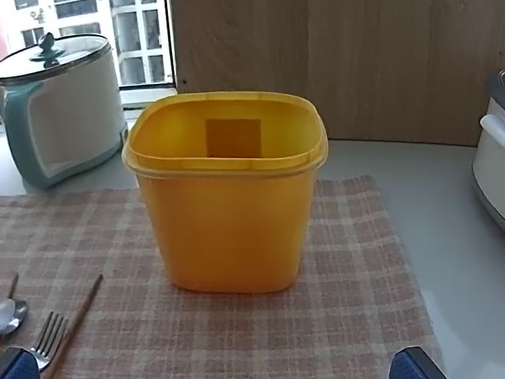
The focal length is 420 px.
Before the grasp: does the yellow container @ x=225, y=166 fit within a 30 centimeters grip aperture? (yes/no) -> Yes
Guess the length of the yellow container @ x=225, y=166. -> 16.9 centimeters
Work out how far the yellow container @ x=225, y=166 is from the camera's viewpoint. -> 25.9 centimeters
